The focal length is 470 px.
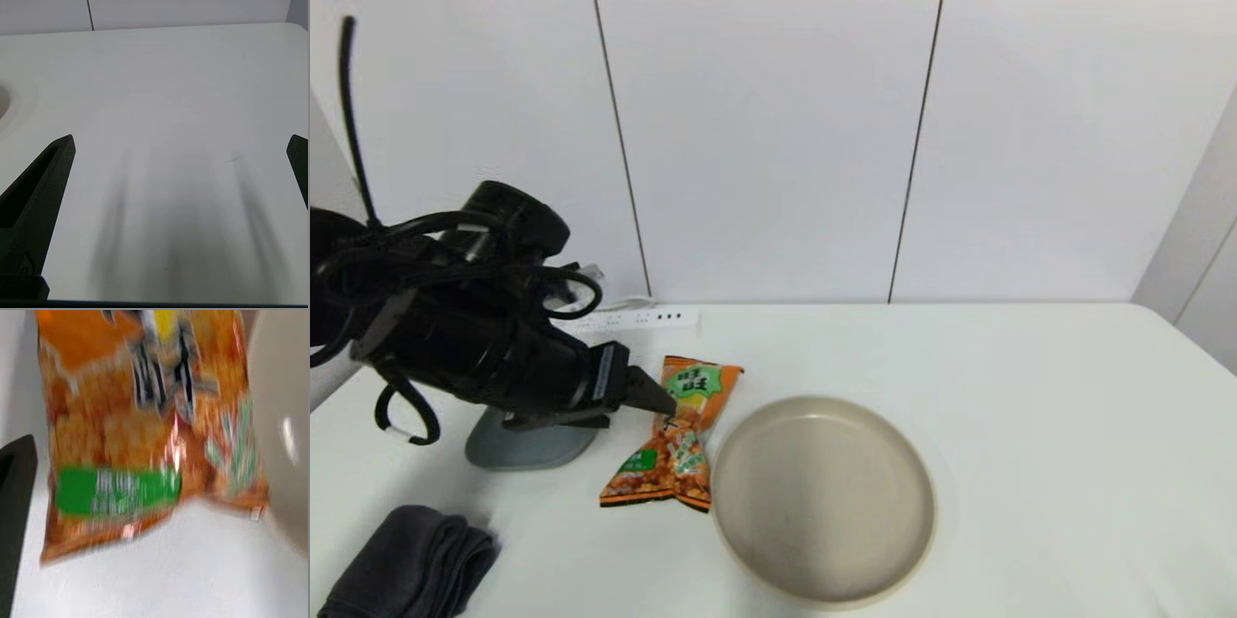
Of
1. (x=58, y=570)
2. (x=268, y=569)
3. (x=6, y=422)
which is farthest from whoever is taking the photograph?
(x=268, y=569)

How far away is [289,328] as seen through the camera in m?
0.244

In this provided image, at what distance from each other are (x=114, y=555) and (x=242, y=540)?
0.254 ft

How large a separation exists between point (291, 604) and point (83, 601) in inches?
5.46

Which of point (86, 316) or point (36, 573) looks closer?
point (86, 316)

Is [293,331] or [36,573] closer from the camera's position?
[36,573]

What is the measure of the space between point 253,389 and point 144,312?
10.4 centimetres

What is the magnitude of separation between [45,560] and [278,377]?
152 millimetres

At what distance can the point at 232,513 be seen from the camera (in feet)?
0.844

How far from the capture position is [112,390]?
0.160 metres

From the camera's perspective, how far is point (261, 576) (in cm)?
27.5

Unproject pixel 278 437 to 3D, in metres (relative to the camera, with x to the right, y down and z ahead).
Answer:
(0.068, -0.015, 0.256)

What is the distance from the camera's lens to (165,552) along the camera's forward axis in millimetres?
243

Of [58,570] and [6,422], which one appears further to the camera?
[58,570]

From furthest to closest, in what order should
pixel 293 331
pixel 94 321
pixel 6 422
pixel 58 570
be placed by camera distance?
pixel 293 331 → pixel 58 570 → pixel 6 422 → pixel 94 321

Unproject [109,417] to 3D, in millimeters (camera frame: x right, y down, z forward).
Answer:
(-16, -16, 162)

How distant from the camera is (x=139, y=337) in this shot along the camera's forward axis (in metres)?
0.152

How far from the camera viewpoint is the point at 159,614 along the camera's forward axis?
24.8cm

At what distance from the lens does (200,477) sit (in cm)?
16.8

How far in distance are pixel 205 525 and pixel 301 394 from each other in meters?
0.090

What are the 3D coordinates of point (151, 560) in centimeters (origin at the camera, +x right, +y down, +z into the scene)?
(-0.1, 5.0, 24.0)

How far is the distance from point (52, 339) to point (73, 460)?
1.74 inches

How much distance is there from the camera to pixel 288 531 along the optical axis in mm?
246
